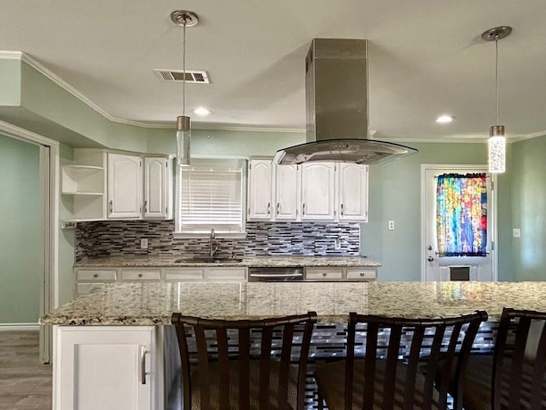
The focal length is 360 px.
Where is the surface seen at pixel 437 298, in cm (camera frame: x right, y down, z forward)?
(84, 48, 185)

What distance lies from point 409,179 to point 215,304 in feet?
12.3

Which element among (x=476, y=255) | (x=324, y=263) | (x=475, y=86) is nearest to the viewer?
(x=475, y=86)

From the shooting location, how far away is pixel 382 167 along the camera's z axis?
15.3ft

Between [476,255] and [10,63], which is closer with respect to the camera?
[10,63]

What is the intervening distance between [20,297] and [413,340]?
4643 millimetres

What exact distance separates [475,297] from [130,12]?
2.25m

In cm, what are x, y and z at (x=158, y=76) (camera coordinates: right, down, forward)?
(-83, -93, 260)

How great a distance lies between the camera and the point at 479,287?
2.17 m

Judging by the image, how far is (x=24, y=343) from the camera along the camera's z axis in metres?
3.80

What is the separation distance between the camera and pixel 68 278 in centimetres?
353

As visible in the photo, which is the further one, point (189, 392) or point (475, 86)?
point (475, 86)

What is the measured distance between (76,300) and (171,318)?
71 centimetres

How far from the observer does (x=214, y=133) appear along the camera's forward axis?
14.0ft

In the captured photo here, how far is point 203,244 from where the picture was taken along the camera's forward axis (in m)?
4.39

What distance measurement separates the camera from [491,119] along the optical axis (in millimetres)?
3758

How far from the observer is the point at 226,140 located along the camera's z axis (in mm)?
4277

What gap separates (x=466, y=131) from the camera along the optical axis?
14.2 feet

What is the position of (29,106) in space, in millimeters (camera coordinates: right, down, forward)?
(-1571, -635, 2308)

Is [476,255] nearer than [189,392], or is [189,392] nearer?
[189,392]

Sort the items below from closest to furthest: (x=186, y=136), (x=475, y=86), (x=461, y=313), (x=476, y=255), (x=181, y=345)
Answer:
(x=181, y=345) → (x=461, y=313) → (x=186, y=136) → (x=475, y=86) → (x=476, y=255)

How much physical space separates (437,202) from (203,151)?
121 inches

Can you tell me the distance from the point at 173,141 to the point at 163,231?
1086 mm
